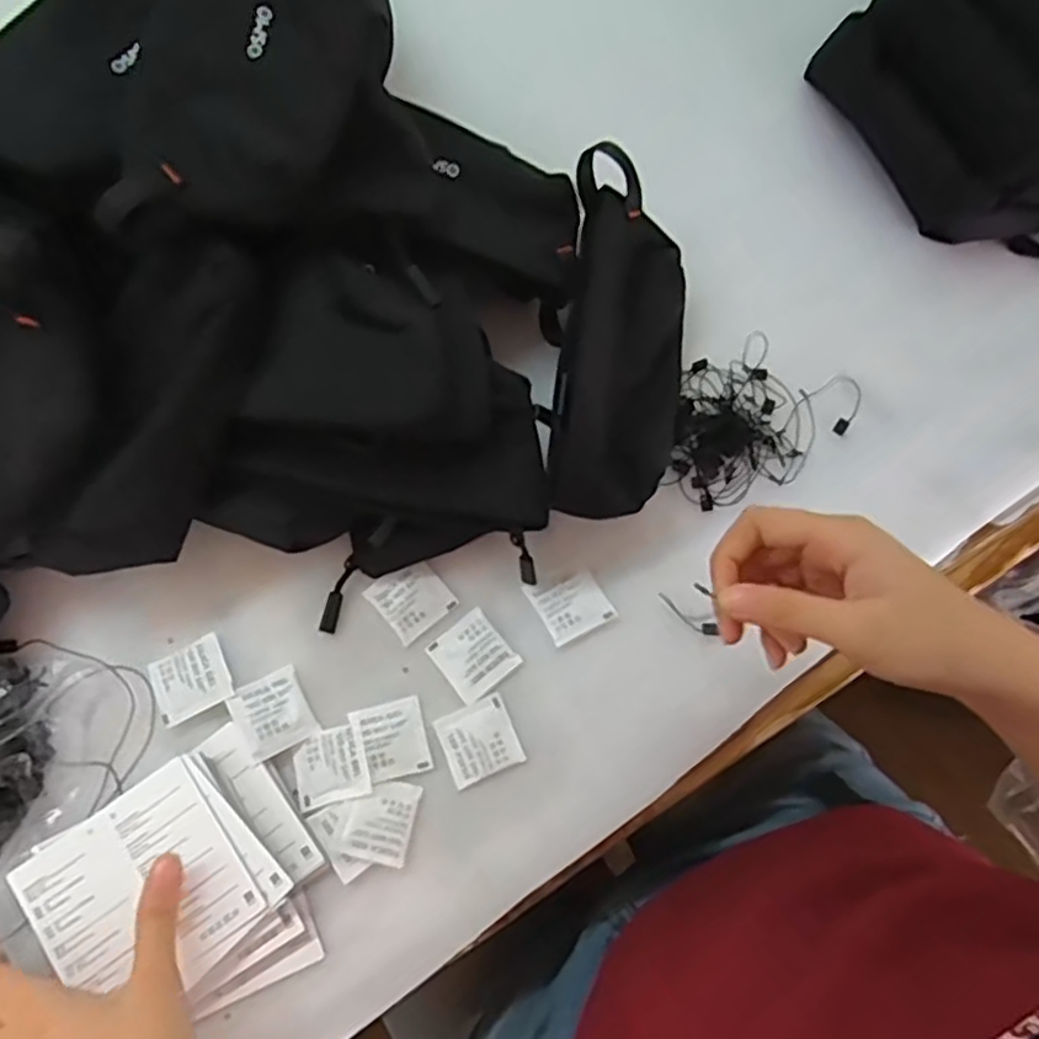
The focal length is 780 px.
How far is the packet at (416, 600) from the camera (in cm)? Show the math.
Endpoints: (381, 577), (425, 633)
Physical size ≈ 4.1 cm
Apparent size = √((425 - 381)² + (633 - 577)²) = 71 px
Distance = focal length × physical size / apparent size = 780 × 4.1 / 71 = 45.0 cm
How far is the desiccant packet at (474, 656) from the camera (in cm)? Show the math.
Endpoints: (449, 628), (496, 685)
Physical size ≈ 4.2 cm
Apparent size = √((496 - 449)² + (685 - 628)²) = 74 px
Distance = focal length × physical size / apparent size = 780 × 4.2 / 74 = 44.3 cm
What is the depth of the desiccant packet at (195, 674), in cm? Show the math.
Endpoints: (155, 699), (226, 662)
Physical size ≈ 4.5 cm
Apparent size = √((226 - 155)² + (699 - 662)²) = 80 px
Distance = focal length × physical size / apparent size = 780 × 4.5 / 80 = 43.9 cm
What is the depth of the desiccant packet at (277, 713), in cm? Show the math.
Endpoints: (237, 728), (305, 695)
Physical size ≈ 4.2 cm
Apparent size = √((305 - 237)² + (728 - 695)²) = 76 px
Distance = focal length × physical size / apparent size = 780 × 4.2 / 76 = 43.1 cm
